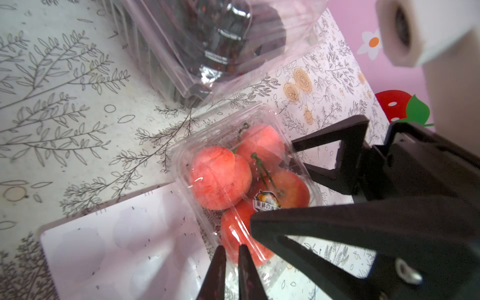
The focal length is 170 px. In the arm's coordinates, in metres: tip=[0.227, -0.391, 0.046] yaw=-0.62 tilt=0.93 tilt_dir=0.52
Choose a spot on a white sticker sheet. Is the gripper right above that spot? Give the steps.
White sticker sheet: pixel (117, 247)
Going straight down, the gripper lands at: (214, 244)
Error right in the picture ≈ -0.059 m
Error up in the picture ≈ 0.002 m
Picture right, in the arm's axes = (cos(yaw), sin(yaw)) = (cos(-0.62), sin(-0.62)) = (0.814, -0.581)
Picture up, in the arm's axes = (-sin(yaw), cos(yaw)) = (0.581, 0.814)
Move = error right * picture right + error up * picture up = -0.059 * (0.814, -0.581) + 0.002 * (0.581, 0.814) = (-0.047, 0.036) m
Goal = tip + move = (0.227, -0.391) + (-0.047, 0.036) = (0.180, -0.355) m
Length of the move = sqrt((-0.047)^2 + 0.036^2) = 0.059 m
Lined up (within 0.02 m)? 0.059 >= 0.02, so no
